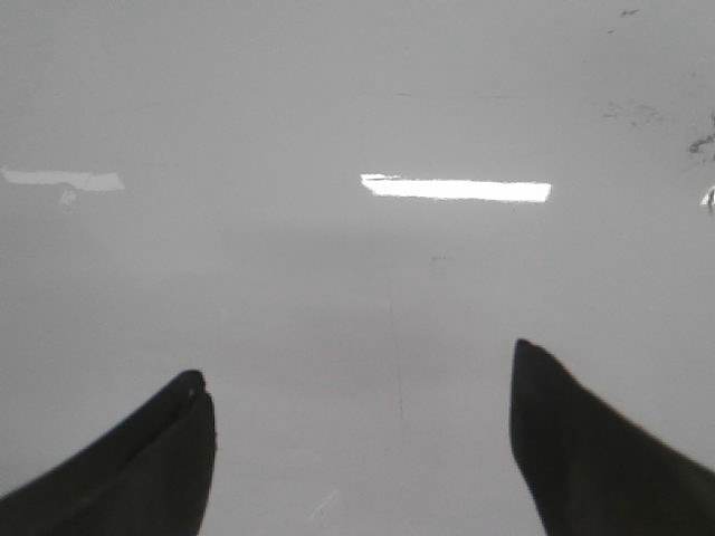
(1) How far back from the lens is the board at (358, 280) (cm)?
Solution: Maybe 34.3 cm.
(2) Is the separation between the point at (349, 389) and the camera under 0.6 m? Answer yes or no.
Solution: Yes.
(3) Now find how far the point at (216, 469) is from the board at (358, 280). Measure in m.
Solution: They're about 0.156 m apart.
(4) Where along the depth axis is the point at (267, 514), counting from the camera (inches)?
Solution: Roughly 14.2 in.
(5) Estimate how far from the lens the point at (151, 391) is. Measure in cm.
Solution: It's roughly 36.3 cm from the lens.
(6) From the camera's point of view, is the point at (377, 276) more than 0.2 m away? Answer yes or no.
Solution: Yes.
